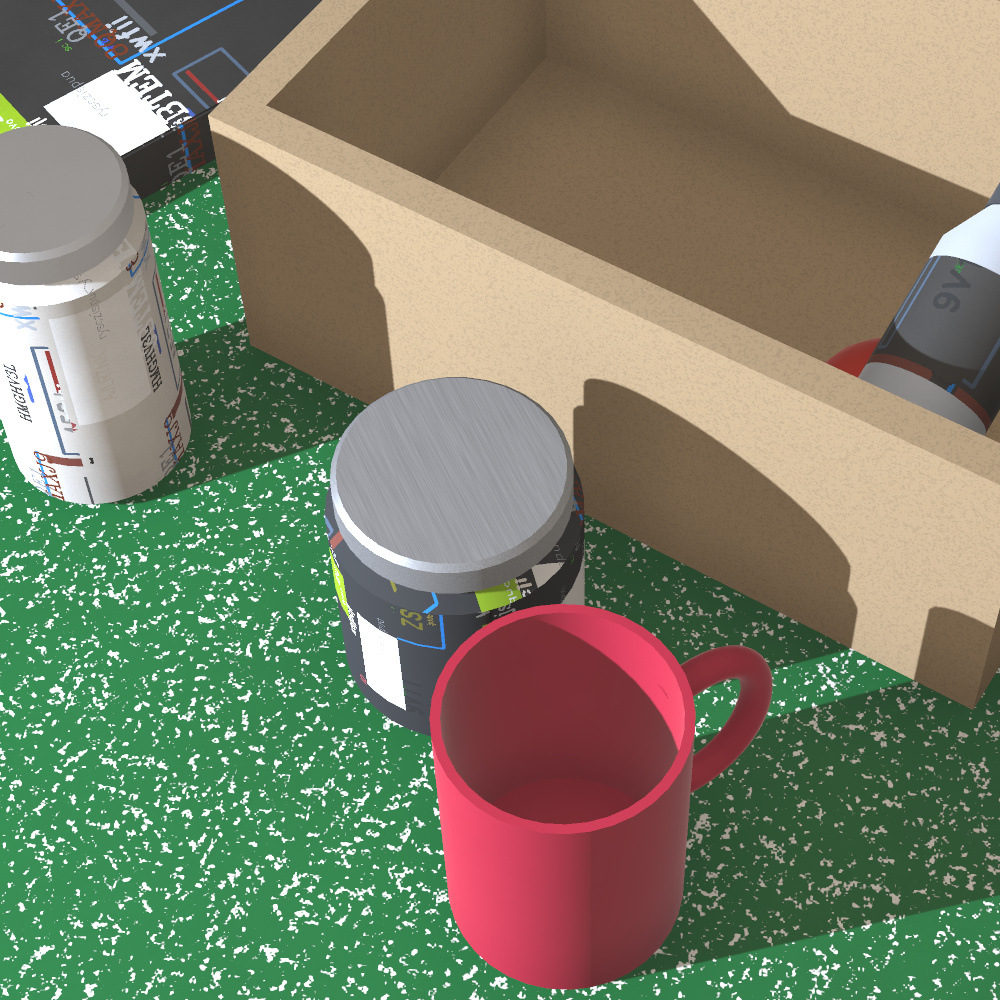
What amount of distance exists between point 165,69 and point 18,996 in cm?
38.4

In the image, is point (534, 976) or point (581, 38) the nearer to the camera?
point (534, 976)

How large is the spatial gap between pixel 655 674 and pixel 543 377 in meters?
0.137

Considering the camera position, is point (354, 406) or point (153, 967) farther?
point (354, 406)

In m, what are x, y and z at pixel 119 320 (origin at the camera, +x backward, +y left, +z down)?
(-0.757, 0.124, -0.059)

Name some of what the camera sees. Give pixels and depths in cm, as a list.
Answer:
- jar [83, 323]: 74.8 cm

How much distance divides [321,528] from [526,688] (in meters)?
0.144

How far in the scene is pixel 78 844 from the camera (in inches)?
29.57

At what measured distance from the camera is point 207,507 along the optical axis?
82.9cm

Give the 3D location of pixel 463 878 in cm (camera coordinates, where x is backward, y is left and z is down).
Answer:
(-68.9, 1.1, 11.3)

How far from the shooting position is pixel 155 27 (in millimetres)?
937

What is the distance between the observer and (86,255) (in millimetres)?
730

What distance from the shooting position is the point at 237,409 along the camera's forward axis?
854 mm

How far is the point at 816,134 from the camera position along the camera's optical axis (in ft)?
2.938

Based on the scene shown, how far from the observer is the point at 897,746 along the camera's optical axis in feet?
2.503

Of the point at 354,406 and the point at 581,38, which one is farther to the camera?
the point at 581,38

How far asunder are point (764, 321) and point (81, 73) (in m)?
0.290

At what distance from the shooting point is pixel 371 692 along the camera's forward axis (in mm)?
764
